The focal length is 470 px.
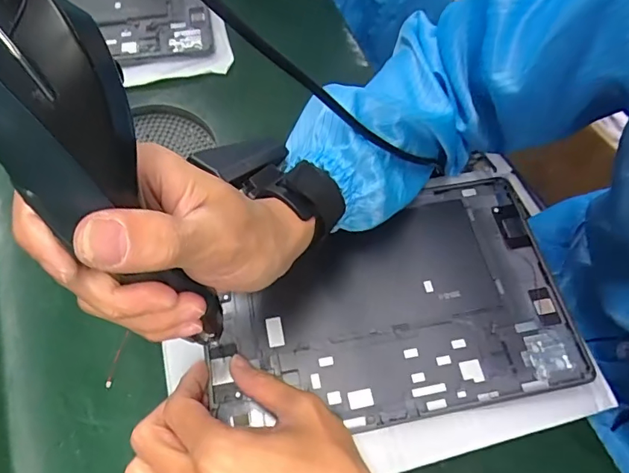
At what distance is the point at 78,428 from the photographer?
30.0 centimetres

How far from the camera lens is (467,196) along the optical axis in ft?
1.262

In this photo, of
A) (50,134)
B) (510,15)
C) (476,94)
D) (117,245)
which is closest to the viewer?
(50,134)

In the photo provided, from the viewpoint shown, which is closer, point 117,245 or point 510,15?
point 117,245

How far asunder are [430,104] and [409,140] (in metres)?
0.027

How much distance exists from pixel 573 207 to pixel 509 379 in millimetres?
265

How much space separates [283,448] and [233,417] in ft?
0.238

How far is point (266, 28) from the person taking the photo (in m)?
0.574

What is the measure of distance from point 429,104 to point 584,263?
0.227 metres

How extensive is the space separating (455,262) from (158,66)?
316 mm

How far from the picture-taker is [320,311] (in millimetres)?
338

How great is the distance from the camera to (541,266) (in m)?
0.356

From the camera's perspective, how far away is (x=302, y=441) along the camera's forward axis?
24.7 centimetres

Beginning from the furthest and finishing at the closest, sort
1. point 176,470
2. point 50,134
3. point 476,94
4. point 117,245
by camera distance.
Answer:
point 476,94, point 176,470, point 117,245, point 50,134

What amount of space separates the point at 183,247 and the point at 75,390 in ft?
0.650

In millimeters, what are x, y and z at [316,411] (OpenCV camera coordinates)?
(1, 99, 267)

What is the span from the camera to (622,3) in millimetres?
224

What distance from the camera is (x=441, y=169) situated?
389 mm

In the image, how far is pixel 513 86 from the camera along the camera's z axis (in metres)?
0.287

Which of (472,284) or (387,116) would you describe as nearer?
(387,116)

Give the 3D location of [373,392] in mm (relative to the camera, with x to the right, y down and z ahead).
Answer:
(39, 103, 313)

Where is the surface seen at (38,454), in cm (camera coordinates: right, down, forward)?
(-16.9, 13.3, 29.0)

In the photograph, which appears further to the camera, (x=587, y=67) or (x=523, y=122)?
(x=523, y=122)
